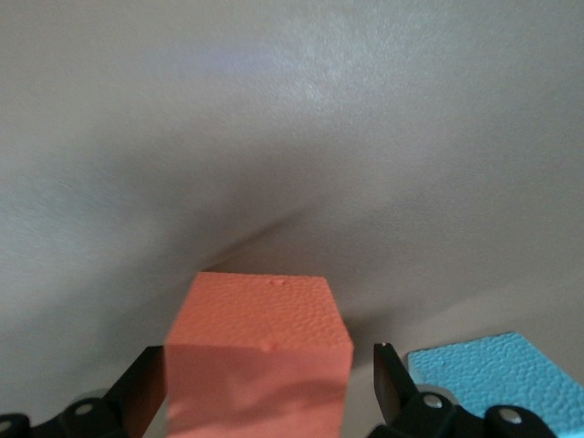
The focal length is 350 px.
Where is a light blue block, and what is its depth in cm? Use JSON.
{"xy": [489, 371], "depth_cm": 16.2}
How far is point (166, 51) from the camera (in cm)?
13.6
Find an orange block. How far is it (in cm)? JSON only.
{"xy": [258, 349], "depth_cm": 10.7}
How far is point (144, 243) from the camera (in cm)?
15.5
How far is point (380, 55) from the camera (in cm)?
14.1
